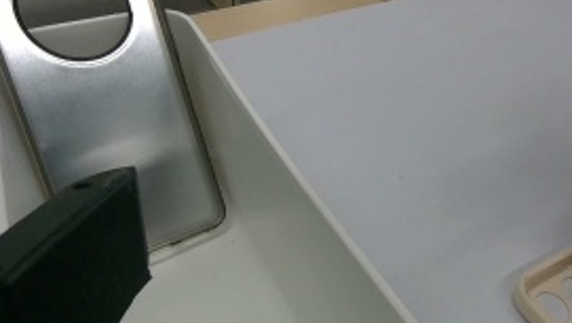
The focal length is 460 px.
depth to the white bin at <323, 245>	0.159 m
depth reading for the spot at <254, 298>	0.232 m
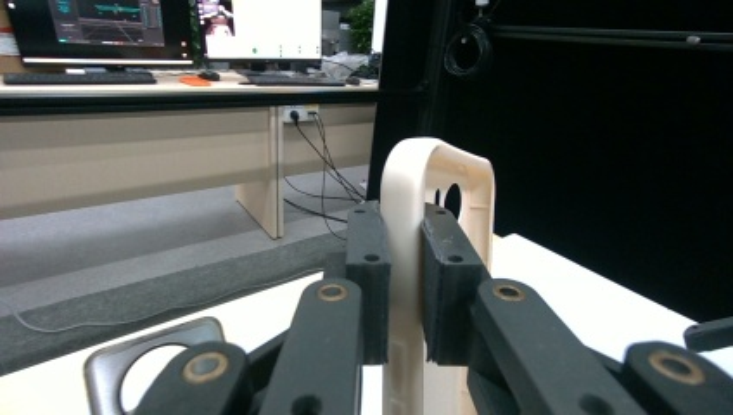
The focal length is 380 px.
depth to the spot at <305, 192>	2.396 m
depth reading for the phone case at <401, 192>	0.097 m
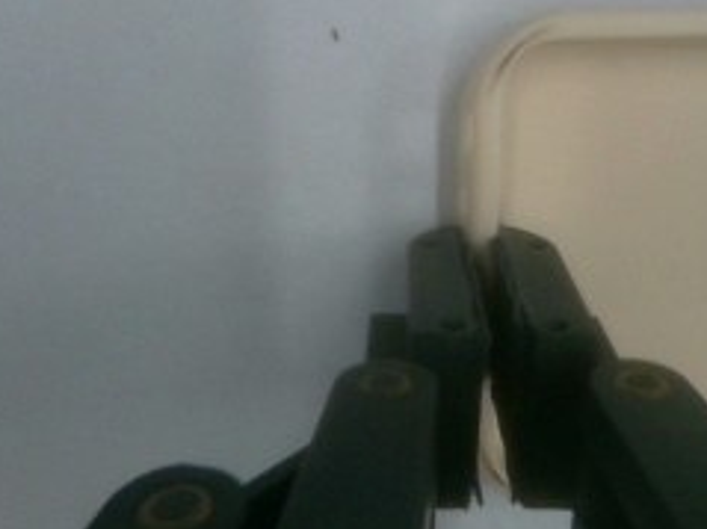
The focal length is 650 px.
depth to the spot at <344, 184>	0.107 m
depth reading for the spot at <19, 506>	0.118 m
